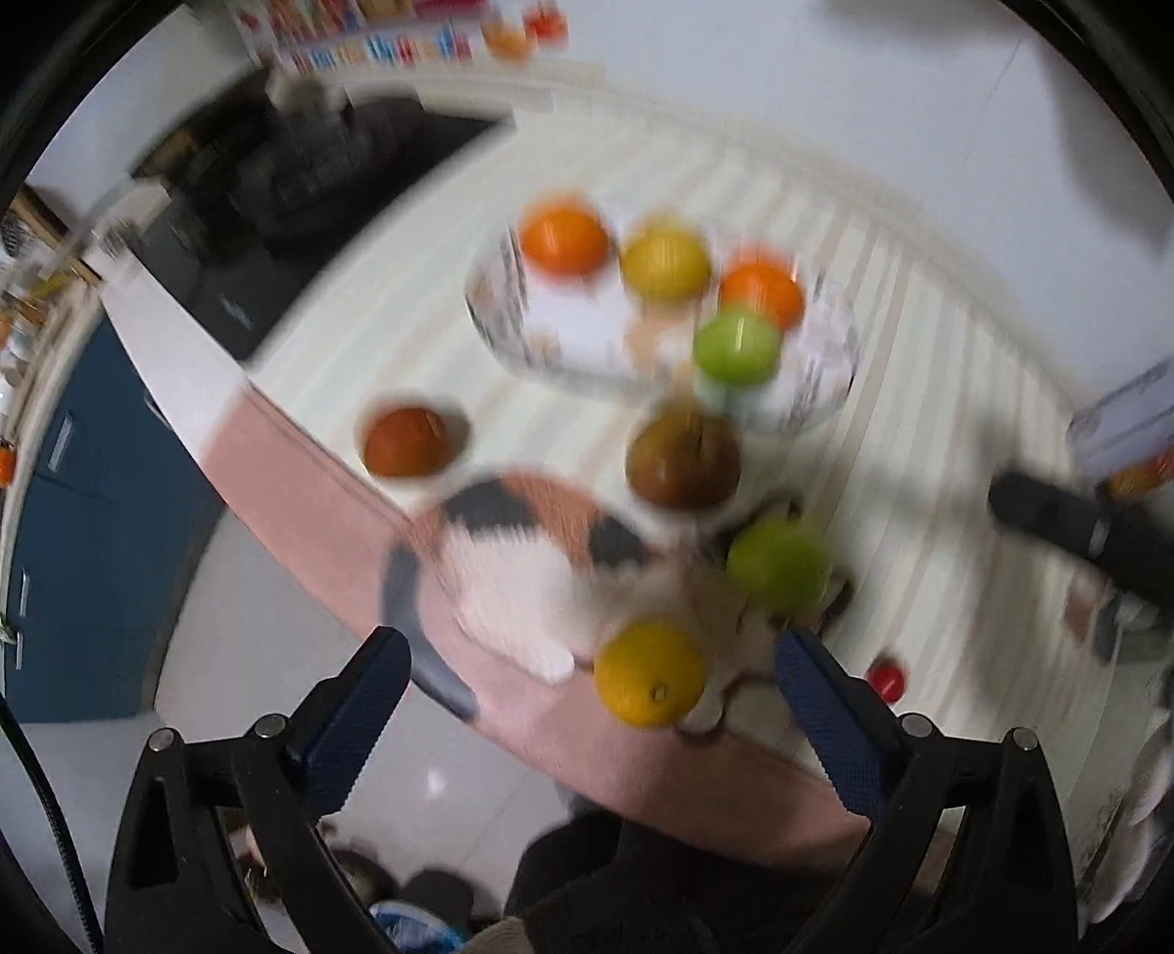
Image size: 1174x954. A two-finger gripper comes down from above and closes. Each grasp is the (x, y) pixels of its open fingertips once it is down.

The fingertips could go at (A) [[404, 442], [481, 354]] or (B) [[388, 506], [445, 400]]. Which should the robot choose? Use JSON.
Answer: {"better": "B", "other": "finger_hits_object"}

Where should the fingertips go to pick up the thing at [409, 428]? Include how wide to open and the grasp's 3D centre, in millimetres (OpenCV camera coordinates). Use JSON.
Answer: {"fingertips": [[374, 495], [451, 404]], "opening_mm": 75, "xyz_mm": [-110, -31, 262]}

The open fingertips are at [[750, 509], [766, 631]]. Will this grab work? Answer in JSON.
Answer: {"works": true}

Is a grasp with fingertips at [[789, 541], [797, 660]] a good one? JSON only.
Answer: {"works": false, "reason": "finger_hits_object"}

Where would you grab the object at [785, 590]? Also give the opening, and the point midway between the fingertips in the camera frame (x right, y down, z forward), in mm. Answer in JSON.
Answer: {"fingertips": [[757, 506], [779, 632]], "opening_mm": 76, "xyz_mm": [105, 41, 248]}

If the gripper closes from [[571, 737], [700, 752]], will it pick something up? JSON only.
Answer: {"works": false, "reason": "misses"}

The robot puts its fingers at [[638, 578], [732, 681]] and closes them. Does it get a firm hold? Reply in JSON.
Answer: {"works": false, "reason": "slips"}

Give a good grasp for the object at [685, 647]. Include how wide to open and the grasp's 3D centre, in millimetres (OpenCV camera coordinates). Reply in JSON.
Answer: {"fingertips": [[589, 713], [705, 625]], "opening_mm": 79, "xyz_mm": [31, 91, 227]}

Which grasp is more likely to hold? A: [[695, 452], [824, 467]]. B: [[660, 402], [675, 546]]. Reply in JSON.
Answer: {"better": "B", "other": "finger_hits_object"}

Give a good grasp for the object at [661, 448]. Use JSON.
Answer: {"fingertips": [[619, 432], [740, 514]]}

